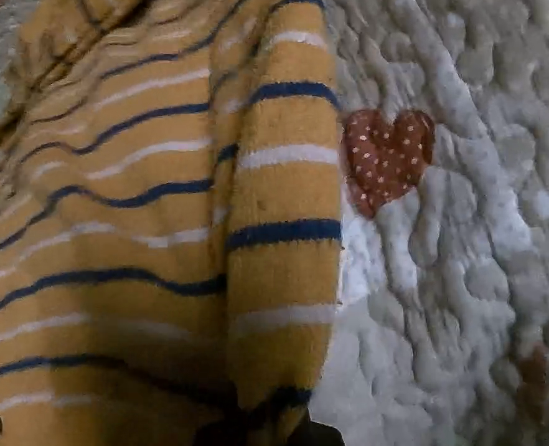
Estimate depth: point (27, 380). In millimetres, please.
147 millimetres
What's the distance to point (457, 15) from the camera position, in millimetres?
86 millimetres
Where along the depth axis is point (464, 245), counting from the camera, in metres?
0.09 metres
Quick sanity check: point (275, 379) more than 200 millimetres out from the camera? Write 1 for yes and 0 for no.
0
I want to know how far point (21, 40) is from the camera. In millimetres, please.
354 millimetres
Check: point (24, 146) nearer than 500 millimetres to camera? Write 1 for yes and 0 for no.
1
